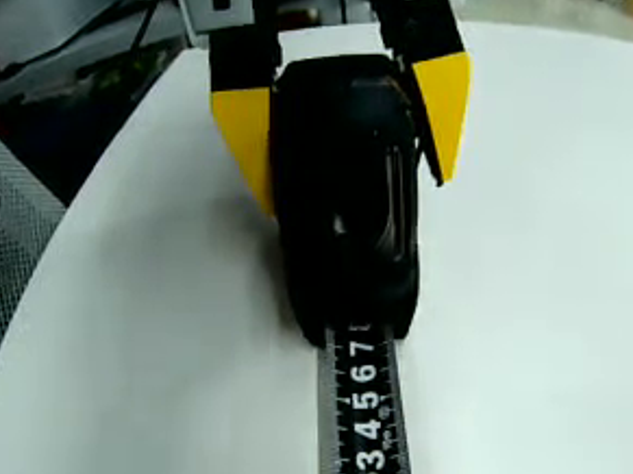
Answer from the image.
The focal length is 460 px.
Prompt: Where along the depth axis is the black tape measure near (346, 196), counting from the camera?
(1) 7.2 cm
(2) 14.0 cm
(3) 1.9 cm
(4) 3.7 cm
Response: (2)

Prompt: Where along the depth axis is the point at (7, 409), counting from the camera?
(1) 28.4 cm
(2) 8.7 cm
(3) 4.8 cm
(4) 15.7 cm
Response: (4)

Prompt: Where along the depth axis is the point at (486, 353), counting from the camera?
(1) 31.3 cm
(2) 14.7 cm
Response: (2)

Prompt: Where along the depth axis is the point at (135, 372), counting from the camera?
(1) 16.2 cm
(2) 25.5 cm
Response: (1)

Prompt: Where along the depth axis is the point at (614, 283), counting from the camera?
(1) 9.2 cm
(2) 15.8 cm
Response: (2)

Prompt: Where along the depth axis is the point at (488, 348), counting from the camera?
(1) 27.0 cm
(2) 8.1 cm
(3) 14.8 cm
(4) 4.5 cm
Response: (3)

Prompt: Checking: how far is the point at (381, 88) from my camera right now?
(1) 5.8 cm
(2) 8.8 cm
(3) 13.5 cm
Response: (3)

Prompt: So how far away from us is the point at (305, 425) in this picture?
(1) 7.4 cm
(2) 13.8 cm
Response: (2)

